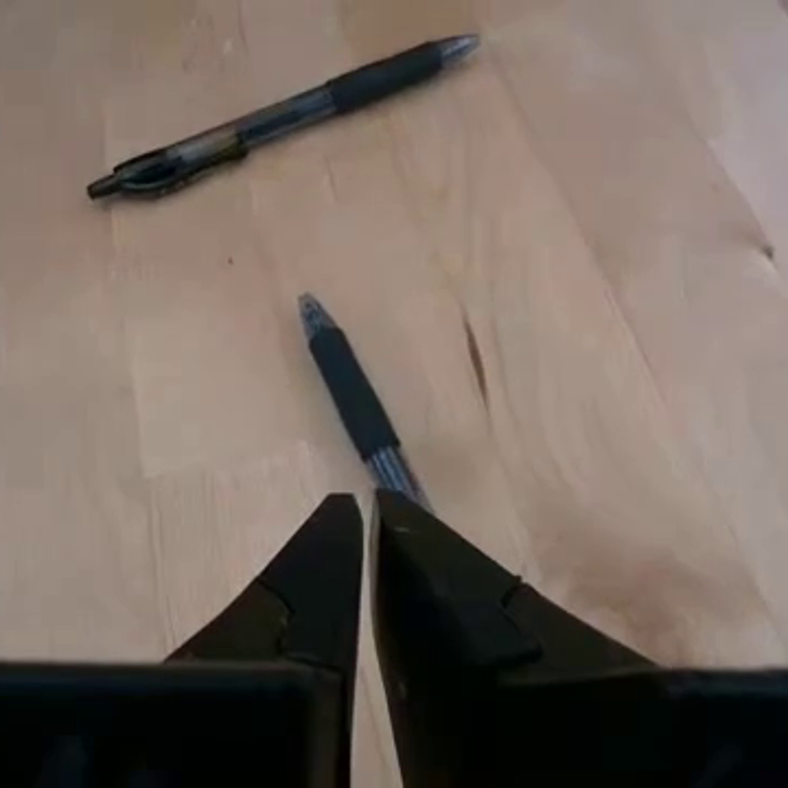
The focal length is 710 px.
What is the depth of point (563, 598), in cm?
16.7
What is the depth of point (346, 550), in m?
0.08
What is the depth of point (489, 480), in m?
0.18
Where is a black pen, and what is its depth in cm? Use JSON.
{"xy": [152, 174], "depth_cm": 23.8}
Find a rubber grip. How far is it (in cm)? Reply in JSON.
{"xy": [377, 79], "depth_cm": 23.9}
